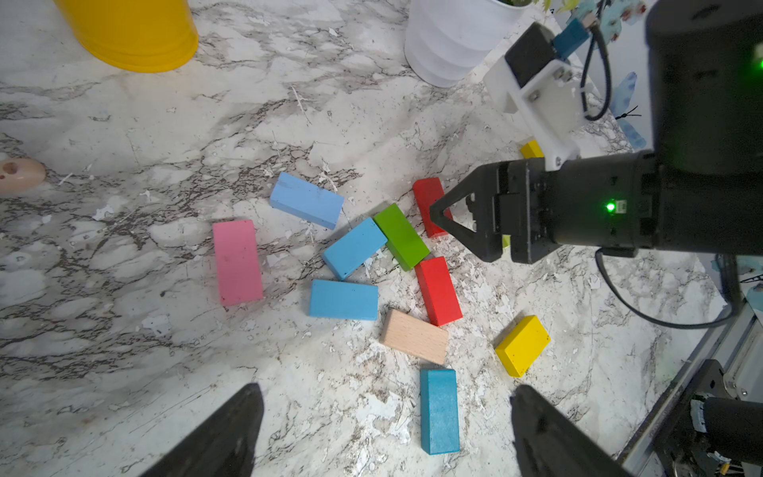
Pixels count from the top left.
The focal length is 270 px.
- real distance the pink block located at <237, 262> to the teal block located at <439, 410>: 20.2 cm
- longest side of the pink block located at <237, 262>: 6.1 cm
- camera depth of the teal block located at <439, 410>: 22.9 cm
